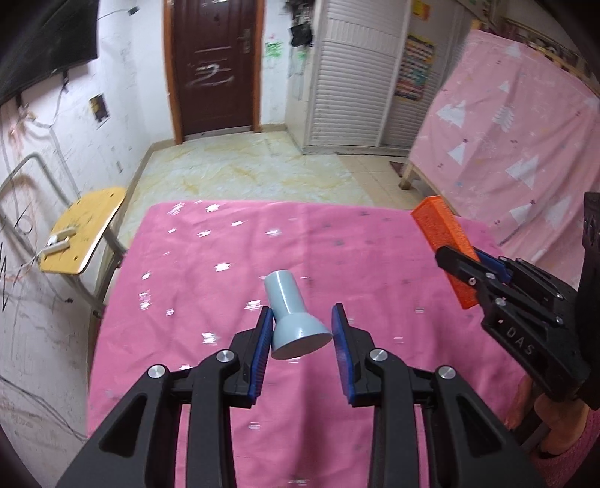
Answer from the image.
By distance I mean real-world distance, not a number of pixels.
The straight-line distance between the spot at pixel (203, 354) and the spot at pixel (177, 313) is 5.0 cm.
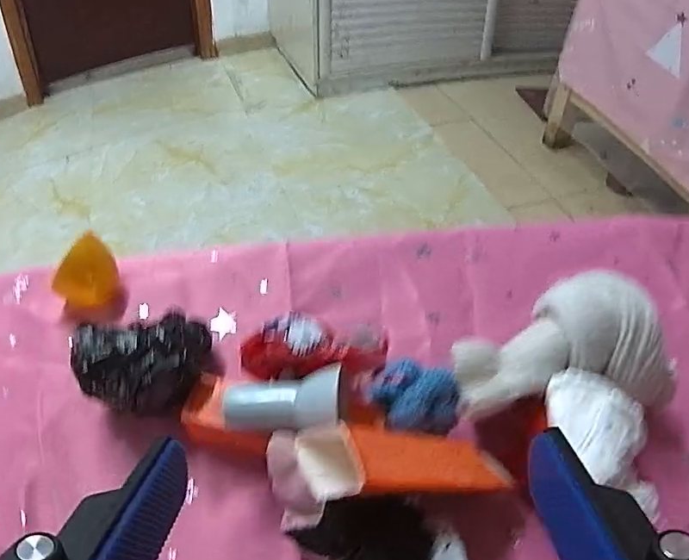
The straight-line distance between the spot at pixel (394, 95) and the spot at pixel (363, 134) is 32.6 cm.
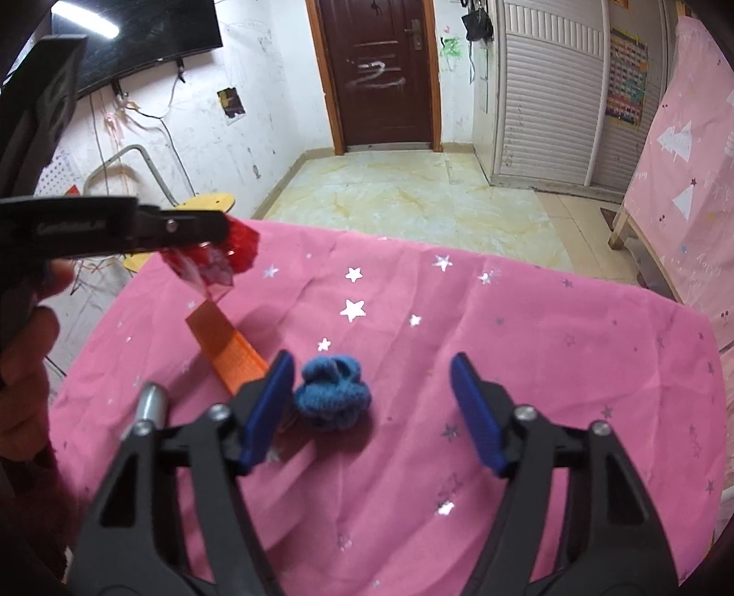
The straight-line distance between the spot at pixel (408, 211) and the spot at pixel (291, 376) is 153.8 cm.
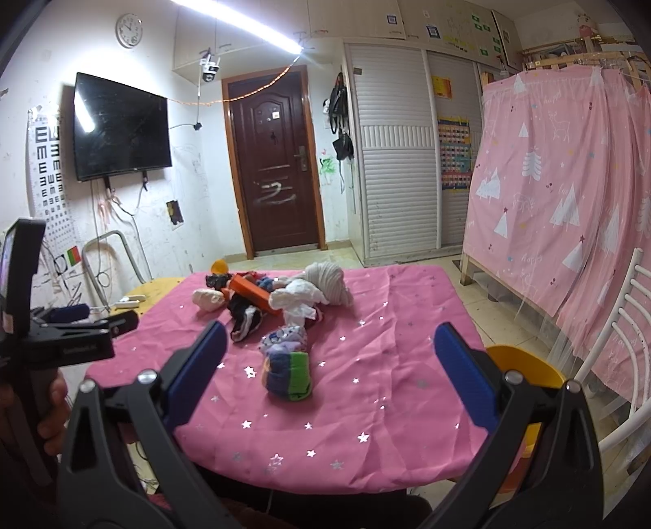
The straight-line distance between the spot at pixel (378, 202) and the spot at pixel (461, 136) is 107.7 cm.
